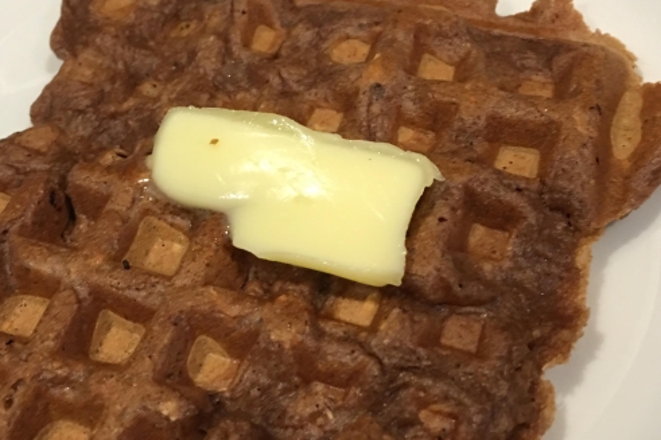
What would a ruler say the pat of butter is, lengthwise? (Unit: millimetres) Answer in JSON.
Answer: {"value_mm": 48}
